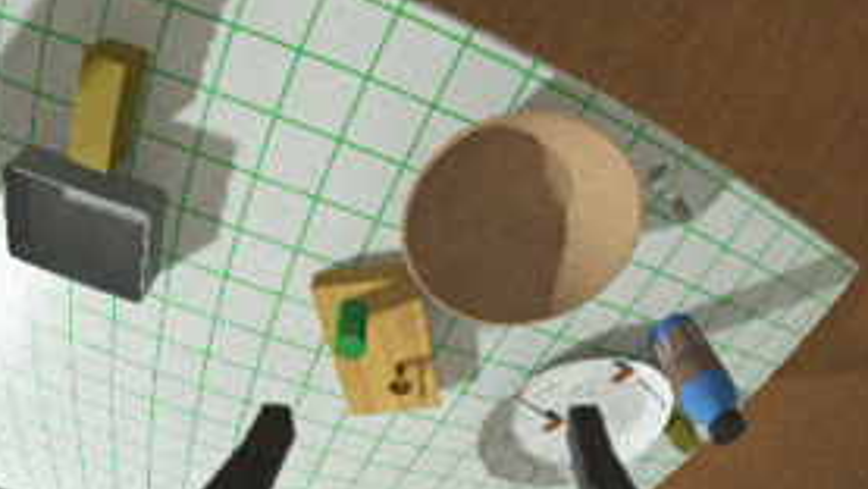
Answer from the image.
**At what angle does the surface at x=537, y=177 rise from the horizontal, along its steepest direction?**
0°

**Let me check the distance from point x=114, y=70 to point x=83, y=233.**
16.0 centimeters

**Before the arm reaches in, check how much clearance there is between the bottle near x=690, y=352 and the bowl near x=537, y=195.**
12.2 centimeters

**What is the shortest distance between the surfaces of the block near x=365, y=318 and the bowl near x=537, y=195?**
2.2 centimeters

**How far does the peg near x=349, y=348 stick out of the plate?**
4.2 centimeters

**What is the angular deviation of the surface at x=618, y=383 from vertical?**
89°

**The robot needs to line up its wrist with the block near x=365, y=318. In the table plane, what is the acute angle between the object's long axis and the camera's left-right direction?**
84°

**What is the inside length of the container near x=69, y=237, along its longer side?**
12.6 centimeters

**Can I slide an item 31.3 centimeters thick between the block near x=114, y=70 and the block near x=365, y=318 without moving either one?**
Nope

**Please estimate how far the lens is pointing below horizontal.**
58°

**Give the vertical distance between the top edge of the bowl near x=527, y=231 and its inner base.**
4.8 centimeters

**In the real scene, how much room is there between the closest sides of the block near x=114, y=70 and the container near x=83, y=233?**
1.9 centimeters

